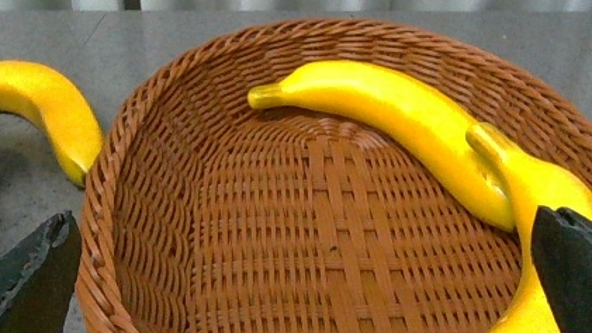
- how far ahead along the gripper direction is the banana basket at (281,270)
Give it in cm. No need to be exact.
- 13 centimetres.
